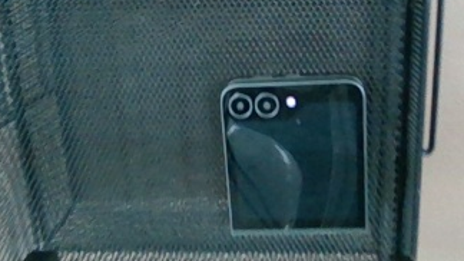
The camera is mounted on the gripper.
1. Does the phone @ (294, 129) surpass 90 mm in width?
No
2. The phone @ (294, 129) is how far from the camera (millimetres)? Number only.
278
